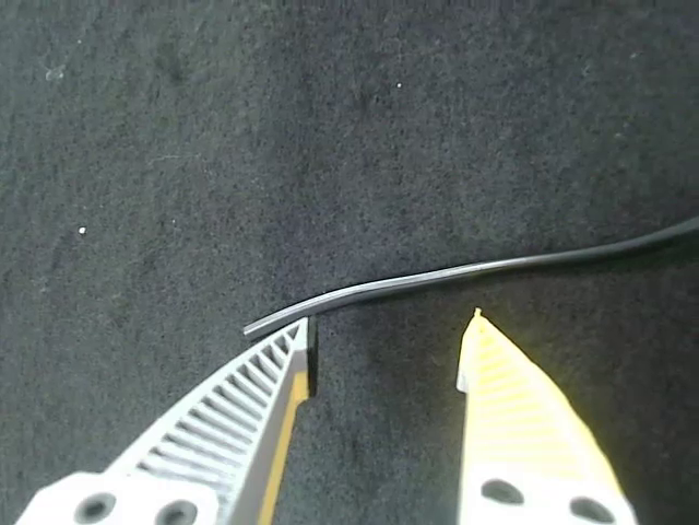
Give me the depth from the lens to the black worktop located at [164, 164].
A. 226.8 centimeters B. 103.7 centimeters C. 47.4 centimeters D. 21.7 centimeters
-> D
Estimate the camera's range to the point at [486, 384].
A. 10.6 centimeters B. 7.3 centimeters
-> A
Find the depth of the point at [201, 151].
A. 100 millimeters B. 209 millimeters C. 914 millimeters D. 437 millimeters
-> B
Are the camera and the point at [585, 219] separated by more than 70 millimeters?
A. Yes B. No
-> A
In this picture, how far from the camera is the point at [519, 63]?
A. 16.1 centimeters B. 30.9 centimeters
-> A
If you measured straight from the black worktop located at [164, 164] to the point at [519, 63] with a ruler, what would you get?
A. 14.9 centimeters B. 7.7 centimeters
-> A
